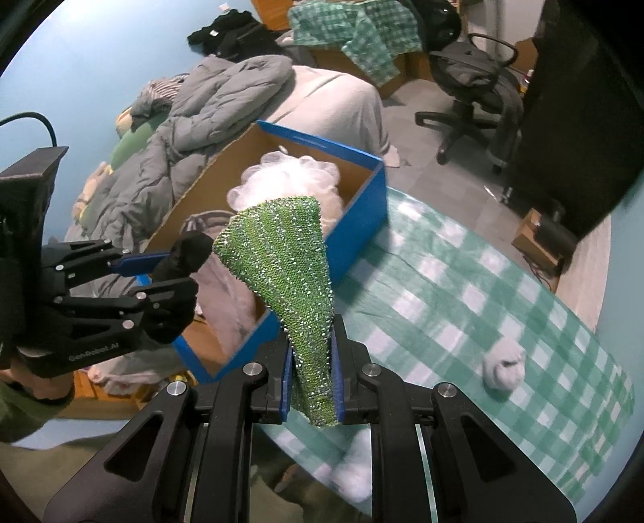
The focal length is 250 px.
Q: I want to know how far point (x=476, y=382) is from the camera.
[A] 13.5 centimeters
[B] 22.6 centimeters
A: B
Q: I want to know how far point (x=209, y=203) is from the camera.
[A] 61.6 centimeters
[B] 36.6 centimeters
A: B
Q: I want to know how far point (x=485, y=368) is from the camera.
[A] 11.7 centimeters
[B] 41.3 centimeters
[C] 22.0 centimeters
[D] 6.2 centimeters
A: C
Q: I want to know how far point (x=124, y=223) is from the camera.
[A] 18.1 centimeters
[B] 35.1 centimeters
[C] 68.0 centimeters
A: C
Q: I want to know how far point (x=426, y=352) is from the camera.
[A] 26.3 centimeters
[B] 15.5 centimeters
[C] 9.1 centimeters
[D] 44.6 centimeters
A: A
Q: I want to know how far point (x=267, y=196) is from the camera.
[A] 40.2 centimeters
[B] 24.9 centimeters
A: B
